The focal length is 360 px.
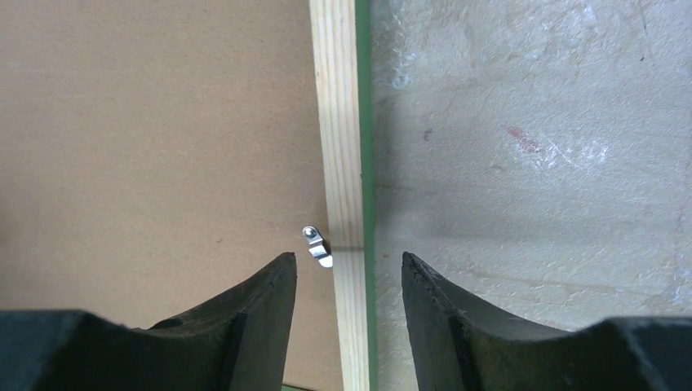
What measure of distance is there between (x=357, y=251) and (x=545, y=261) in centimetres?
8.3

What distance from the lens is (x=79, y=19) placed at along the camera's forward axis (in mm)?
159

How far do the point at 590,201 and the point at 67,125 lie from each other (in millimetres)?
255

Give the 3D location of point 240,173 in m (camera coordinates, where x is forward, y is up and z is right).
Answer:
(0.174, 0.012, -0.053)

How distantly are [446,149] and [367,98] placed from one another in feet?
0.125

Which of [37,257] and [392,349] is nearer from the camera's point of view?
[392,349]

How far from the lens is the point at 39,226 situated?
0.235 metres

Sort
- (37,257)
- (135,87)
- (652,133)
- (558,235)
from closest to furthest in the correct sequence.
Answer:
(652,133), (558,235), (135,87), (37,257)

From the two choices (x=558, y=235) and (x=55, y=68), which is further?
(x=55, y=68)

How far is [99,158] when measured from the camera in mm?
194

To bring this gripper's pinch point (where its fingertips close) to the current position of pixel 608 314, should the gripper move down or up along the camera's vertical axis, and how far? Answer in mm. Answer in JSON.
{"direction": "down", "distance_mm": 27}

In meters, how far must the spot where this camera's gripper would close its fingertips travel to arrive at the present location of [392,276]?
0.041

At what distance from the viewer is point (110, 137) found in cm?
18.5

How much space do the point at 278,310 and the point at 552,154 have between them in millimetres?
114

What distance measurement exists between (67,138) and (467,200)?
0.212 m

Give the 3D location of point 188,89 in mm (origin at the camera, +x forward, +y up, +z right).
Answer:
(161, 49, -73)

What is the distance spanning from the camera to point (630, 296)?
0.492ft

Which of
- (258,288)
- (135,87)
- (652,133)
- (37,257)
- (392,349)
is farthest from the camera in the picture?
(37,257)

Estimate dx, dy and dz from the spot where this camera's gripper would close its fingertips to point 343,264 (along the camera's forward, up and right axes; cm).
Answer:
(1.3, -0.4, -0.1)

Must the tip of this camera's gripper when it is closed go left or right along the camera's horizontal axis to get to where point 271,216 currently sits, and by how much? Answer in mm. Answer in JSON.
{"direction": "left", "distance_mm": 37}

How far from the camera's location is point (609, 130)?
0.124 m

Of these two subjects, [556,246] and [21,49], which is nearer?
[556,246]

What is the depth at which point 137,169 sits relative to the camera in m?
0.190

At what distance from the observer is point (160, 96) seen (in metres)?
0.166

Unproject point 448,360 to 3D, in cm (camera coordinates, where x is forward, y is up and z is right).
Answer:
(7.5, -3.5, 2.2)

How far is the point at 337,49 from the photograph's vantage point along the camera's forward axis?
12.0cm

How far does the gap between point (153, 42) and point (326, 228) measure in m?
0.114
